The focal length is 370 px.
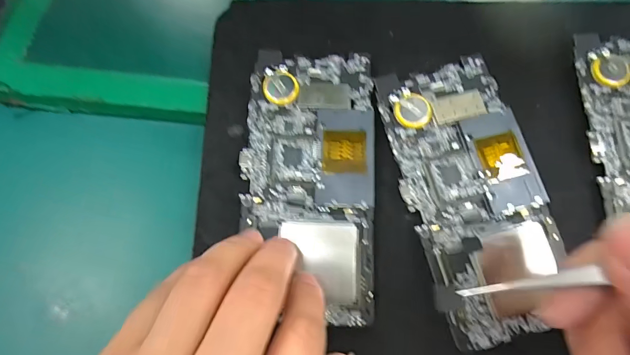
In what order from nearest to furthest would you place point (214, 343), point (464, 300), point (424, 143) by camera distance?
point (214, 343), point (464, 300), point (424, 143)

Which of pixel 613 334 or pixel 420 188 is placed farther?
pixel 420 188

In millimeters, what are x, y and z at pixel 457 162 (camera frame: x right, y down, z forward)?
(81, -9, 210)

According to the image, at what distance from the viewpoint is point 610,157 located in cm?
21.1

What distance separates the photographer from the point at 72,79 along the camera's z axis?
229mm

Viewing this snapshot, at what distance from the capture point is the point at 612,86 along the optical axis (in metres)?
0.220

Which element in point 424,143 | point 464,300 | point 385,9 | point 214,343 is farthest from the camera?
point 385,9

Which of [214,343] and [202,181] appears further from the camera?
[202,181]

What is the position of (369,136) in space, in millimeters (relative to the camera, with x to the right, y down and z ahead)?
(32, -24, 212)

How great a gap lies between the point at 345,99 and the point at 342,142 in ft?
0.091

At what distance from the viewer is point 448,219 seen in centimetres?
20.3

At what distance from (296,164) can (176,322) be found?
0.359 feet

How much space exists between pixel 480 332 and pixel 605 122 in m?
0.144

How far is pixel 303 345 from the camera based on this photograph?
0.132 meters

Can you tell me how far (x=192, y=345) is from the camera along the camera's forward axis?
122 millimetres

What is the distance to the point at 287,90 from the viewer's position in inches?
8.63

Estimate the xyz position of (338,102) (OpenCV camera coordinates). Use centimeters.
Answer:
(1.4, -4.5, 21.8)

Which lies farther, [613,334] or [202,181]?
[202,181]

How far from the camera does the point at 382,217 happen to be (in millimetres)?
209

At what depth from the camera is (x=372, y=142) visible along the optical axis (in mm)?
212

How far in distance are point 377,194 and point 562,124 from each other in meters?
0.124

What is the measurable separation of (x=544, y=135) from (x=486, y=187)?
0.207 ft

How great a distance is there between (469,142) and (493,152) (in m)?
0.014
